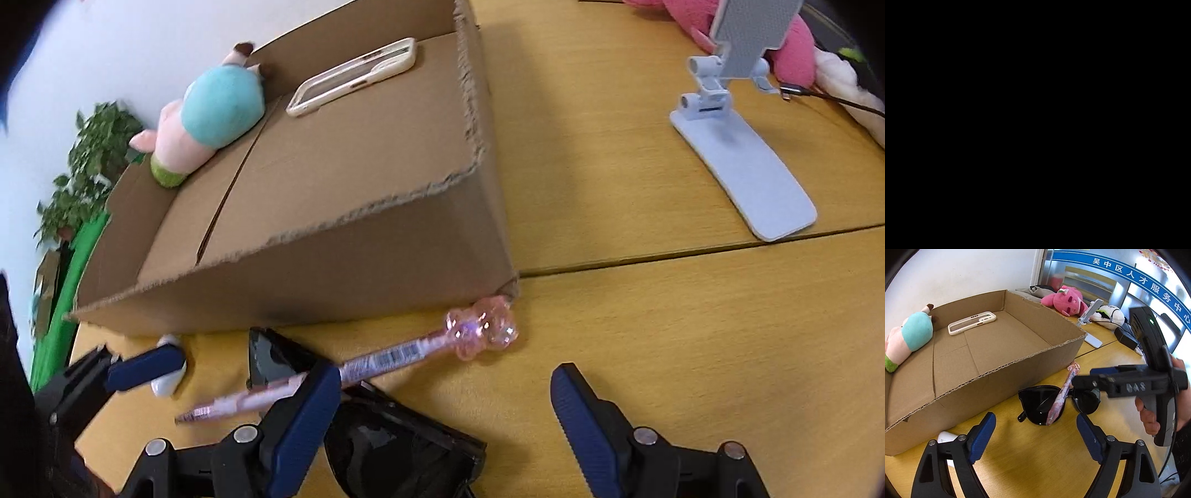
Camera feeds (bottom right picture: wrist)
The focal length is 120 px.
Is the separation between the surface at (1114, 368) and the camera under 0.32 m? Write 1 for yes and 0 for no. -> 1
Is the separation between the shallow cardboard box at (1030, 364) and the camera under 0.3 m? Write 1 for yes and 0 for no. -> 1
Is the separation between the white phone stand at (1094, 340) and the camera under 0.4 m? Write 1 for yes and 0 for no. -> 1
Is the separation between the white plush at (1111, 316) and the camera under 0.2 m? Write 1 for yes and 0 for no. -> 0
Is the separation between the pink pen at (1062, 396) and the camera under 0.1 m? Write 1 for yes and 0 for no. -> 0
